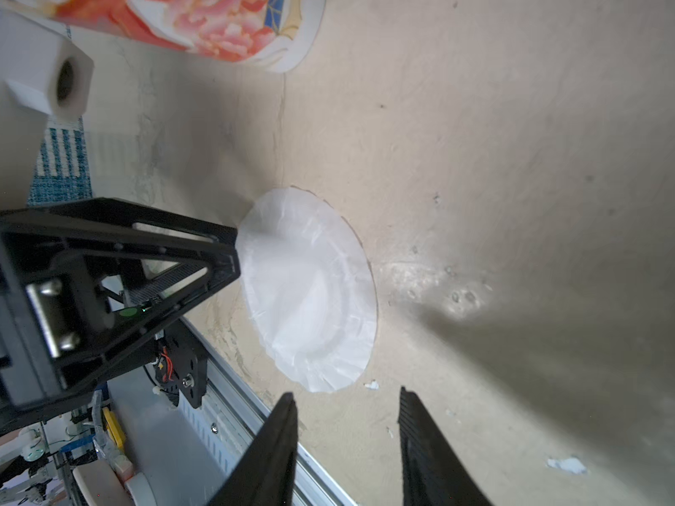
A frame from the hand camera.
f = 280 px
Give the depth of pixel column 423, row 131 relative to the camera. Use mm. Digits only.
107
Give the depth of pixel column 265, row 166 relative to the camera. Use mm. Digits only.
172
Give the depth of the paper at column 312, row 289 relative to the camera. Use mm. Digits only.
163
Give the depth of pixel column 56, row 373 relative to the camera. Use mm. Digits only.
115
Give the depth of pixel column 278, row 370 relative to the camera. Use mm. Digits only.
202
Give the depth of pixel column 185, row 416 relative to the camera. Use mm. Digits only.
337
